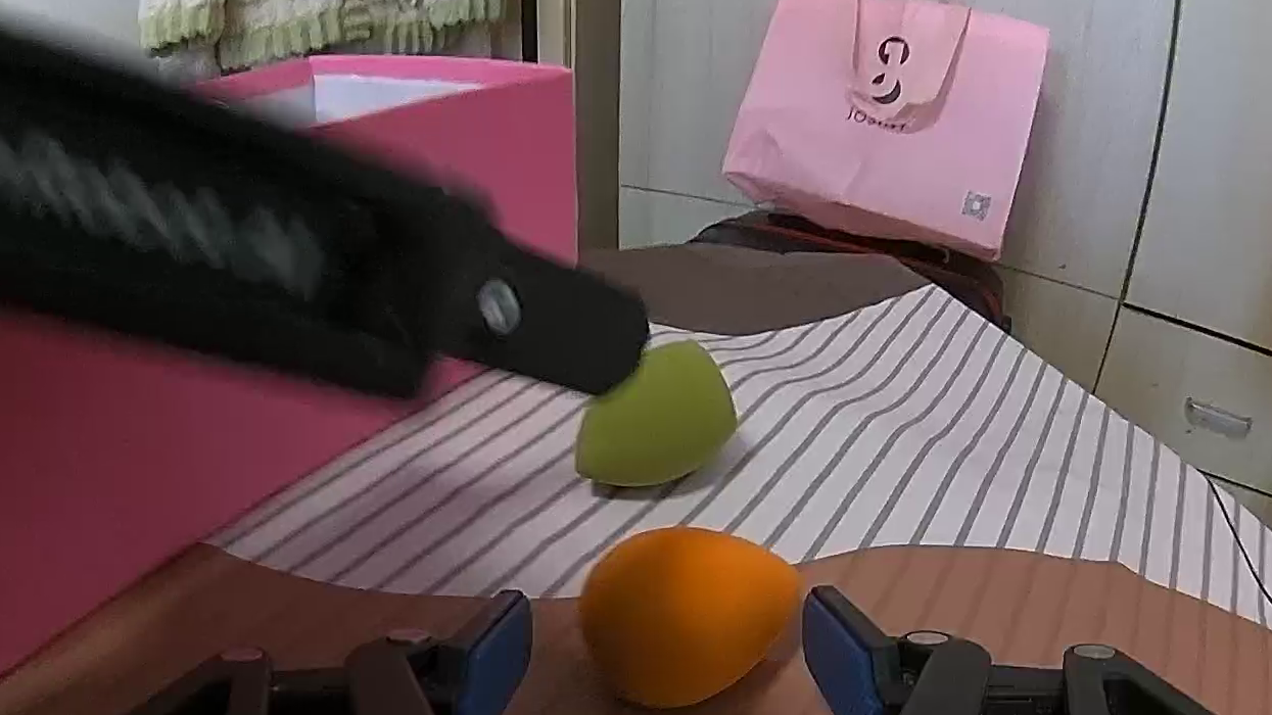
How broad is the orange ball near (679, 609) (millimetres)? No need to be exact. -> 45
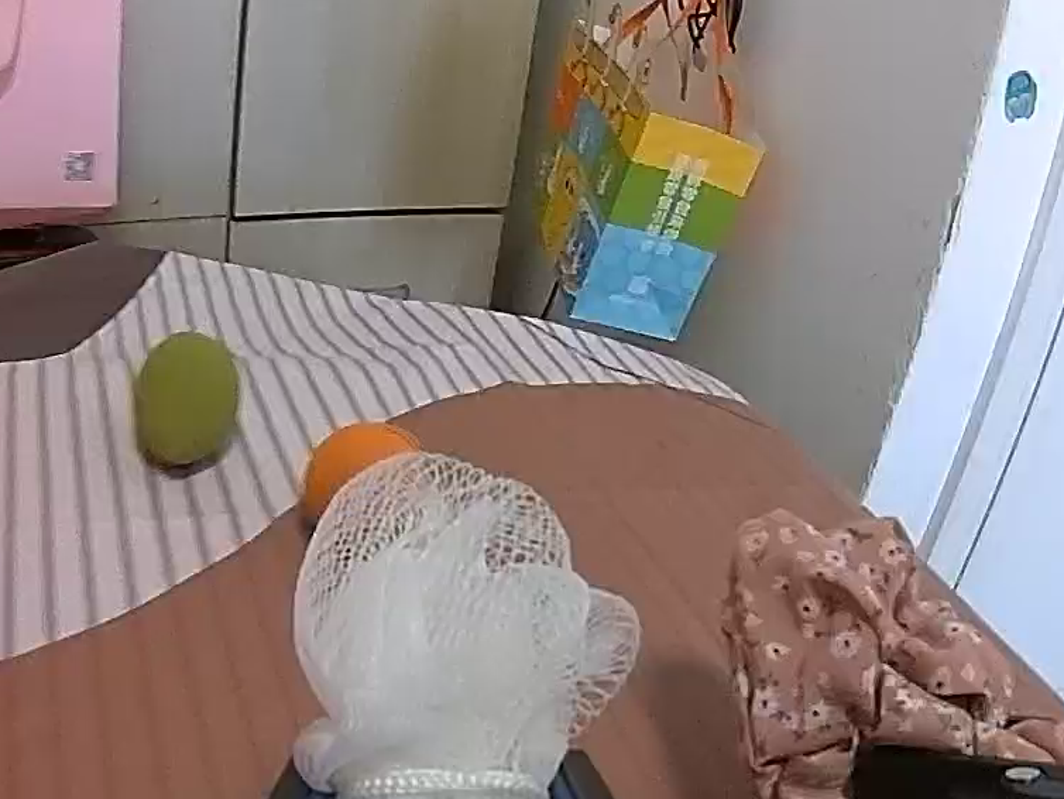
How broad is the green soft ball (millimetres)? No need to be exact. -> 36
